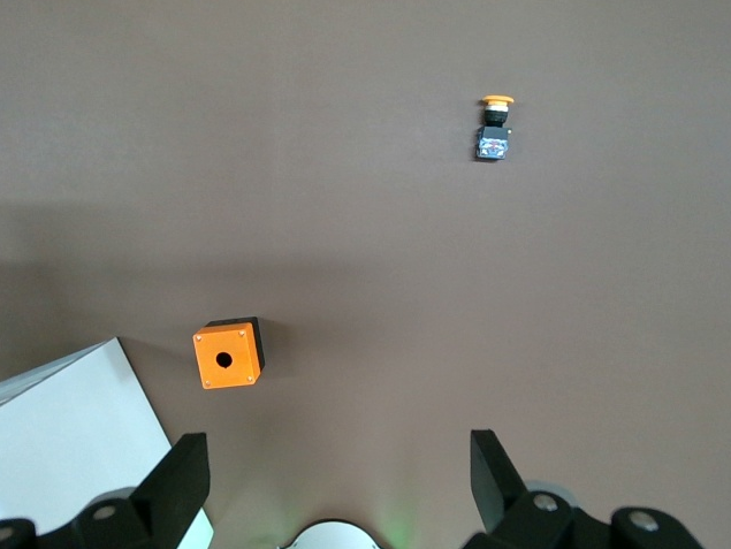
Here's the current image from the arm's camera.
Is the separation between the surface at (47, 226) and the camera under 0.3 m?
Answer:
no
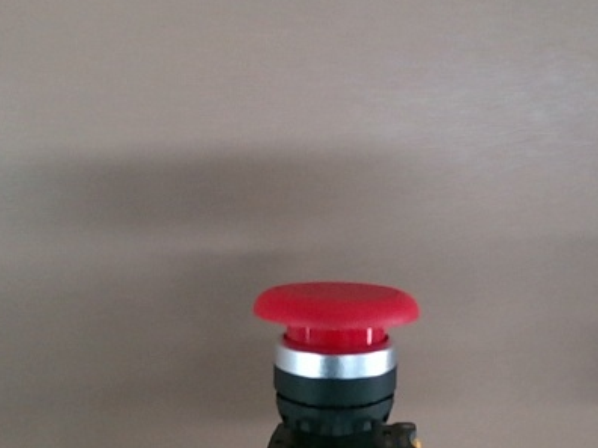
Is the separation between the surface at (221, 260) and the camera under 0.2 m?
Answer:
no
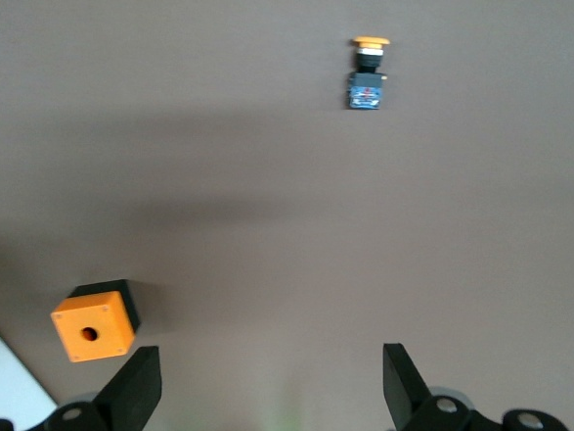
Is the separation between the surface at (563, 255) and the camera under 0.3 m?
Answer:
no
